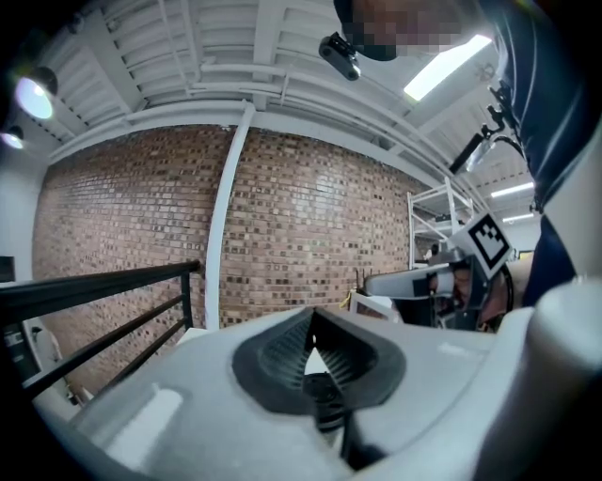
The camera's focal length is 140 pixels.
> The point at [331, 294]: less than 2 ft from camera? Answer in JSON.
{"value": false}
> please estimate depth for the point at [379, 245]
I need it in feet. A rough figure will do. Answer in JSON.
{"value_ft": 5}
> Give me the range from the camera to the point at [388, 161]. I need it in feet. A rough figure will do. Answer in JSON.
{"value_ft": 5}
> Judge whether the point at [419, 152] lies more than 4 ft away from the camera. Answer in JSON.
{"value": true}
> Find the distance between the point at [358, 136] and the point at [353, 175]. I need it in feet. A rough figure will do. Answer in JSON.
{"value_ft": 3}
> Can you tell me which is farther away, the point at [195, 318] or the point at [358, 136]? Answer in JSON.
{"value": "point at [358, 136]"}
